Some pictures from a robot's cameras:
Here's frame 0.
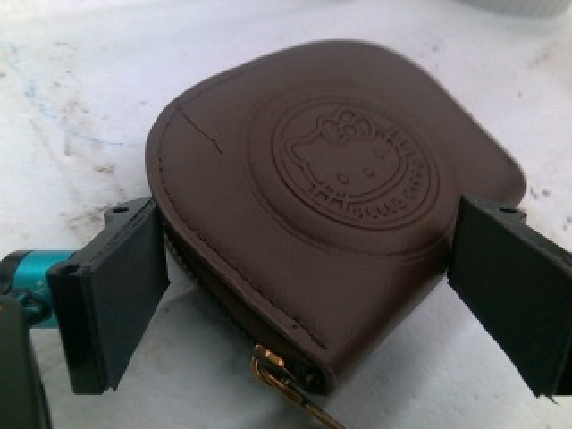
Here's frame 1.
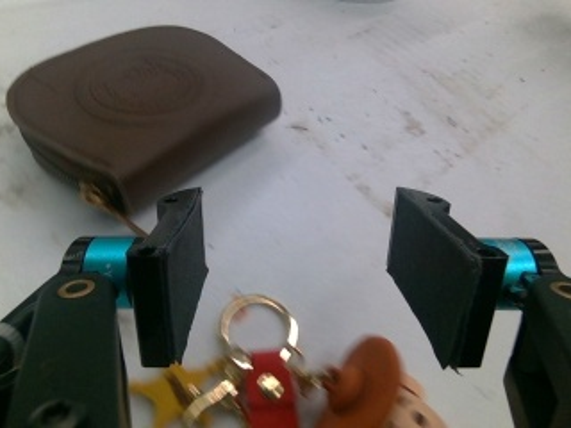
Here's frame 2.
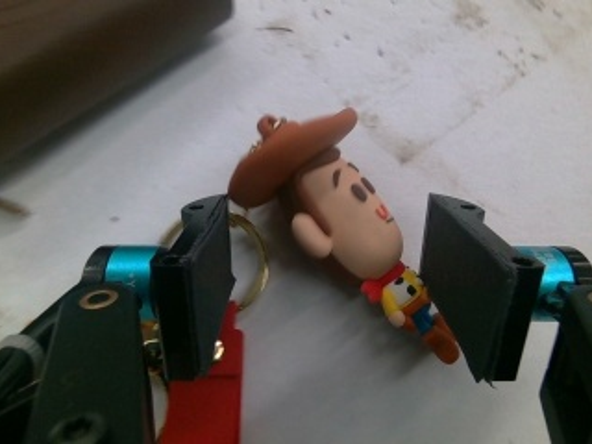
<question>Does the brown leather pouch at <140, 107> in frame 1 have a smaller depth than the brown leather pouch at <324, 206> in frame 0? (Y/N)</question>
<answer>N</answer>
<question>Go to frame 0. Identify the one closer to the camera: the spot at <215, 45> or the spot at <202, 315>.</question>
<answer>spot at <202, 315></answer>
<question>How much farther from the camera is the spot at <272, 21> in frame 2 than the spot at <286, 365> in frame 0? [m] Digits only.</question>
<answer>0.076</answer>
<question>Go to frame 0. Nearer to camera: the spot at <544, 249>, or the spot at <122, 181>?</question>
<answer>spot at <544, 249></answer>
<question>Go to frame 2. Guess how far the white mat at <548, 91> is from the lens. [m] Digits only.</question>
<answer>0.148</answer>
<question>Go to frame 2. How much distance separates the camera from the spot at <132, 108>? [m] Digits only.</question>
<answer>0.134</answer>
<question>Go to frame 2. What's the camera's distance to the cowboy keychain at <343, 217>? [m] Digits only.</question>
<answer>0.104</answer>
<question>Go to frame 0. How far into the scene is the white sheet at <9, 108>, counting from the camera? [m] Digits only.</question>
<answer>0.127</answer>
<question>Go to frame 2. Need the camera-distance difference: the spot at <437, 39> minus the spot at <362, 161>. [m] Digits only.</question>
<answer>0.024</answer>
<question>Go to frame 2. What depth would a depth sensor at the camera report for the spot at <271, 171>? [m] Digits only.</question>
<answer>0.106</answer>
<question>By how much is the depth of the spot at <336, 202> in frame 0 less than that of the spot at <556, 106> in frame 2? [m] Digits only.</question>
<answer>0.054</answer>
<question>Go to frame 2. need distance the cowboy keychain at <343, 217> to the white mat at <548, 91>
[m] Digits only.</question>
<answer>0.103</answer>
